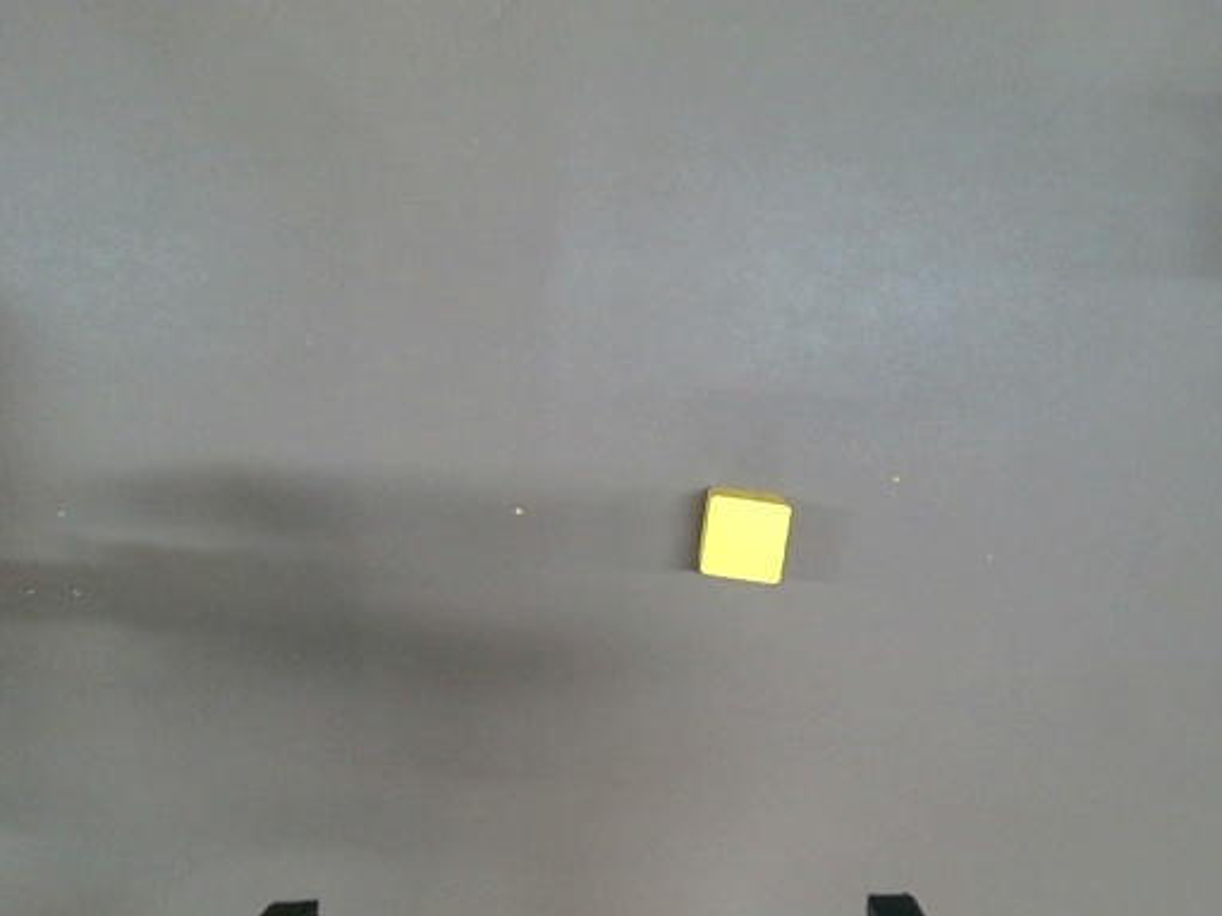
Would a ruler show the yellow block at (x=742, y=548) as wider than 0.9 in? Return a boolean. True
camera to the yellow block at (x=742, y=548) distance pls ~57.0 cm
